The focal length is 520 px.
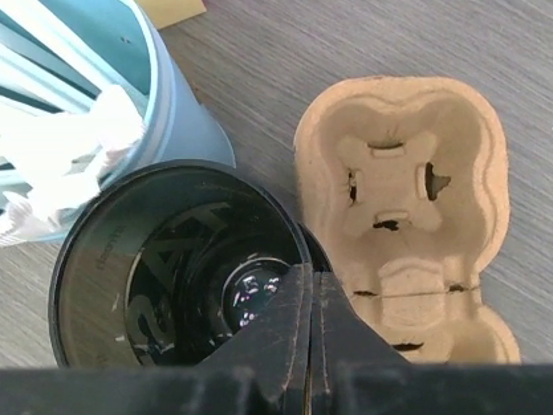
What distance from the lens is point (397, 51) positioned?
0.341 meters

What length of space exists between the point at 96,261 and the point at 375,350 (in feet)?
0.435

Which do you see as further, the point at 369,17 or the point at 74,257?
the point at 369,17

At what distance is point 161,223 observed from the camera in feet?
0.692

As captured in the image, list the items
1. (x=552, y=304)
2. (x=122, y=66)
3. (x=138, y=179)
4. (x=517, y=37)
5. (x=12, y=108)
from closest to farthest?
1. (x=138, y=179)
2. (x=12, y=108)
3. (x=122, y=66)
4. (x=552, y=304)
5. (x=517, y=37)

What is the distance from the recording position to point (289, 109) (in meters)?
0.342

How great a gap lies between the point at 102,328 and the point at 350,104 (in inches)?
5.84

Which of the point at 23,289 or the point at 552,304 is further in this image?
the point at 23,289

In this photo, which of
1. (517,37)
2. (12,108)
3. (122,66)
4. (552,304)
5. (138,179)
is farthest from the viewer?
(517,37)

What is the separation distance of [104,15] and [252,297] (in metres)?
0.139

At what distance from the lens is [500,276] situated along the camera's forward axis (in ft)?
1.030

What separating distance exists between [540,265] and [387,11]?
0.637 feet

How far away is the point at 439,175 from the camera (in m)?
0.283

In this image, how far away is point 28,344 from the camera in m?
0.336

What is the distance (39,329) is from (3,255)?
2.09 inches

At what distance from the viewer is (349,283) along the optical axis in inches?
10.20

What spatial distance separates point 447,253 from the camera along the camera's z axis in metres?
0.264

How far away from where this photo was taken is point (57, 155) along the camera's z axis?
5.37 inches

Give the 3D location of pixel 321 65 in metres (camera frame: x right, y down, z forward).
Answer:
(0.030, -0.094, 0.344)

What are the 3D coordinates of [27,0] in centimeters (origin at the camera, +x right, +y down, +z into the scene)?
(-9.6, -8.0, 21.1)

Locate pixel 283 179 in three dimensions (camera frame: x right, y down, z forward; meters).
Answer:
(0.005, -0.018, 0.335)

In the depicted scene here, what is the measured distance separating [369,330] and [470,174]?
0.608 feet
